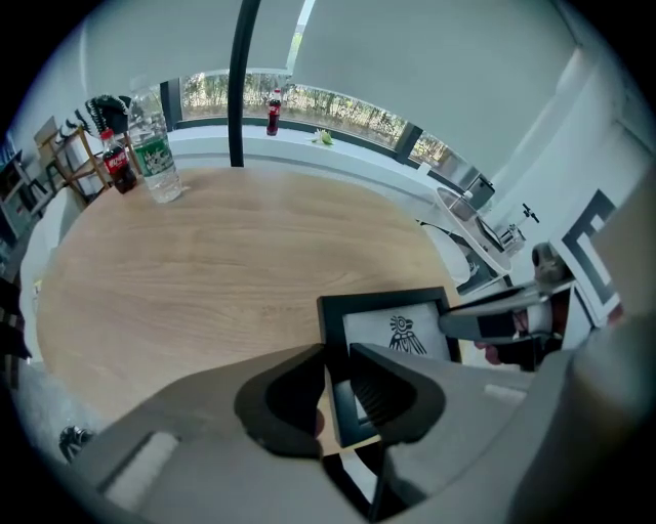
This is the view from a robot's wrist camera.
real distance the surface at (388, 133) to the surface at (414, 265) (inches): 45
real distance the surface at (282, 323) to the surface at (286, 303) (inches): 1
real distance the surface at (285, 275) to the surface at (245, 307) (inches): 2
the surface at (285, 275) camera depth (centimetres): 18
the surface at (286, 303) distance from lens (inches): 6
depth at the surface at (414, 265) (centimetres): 26
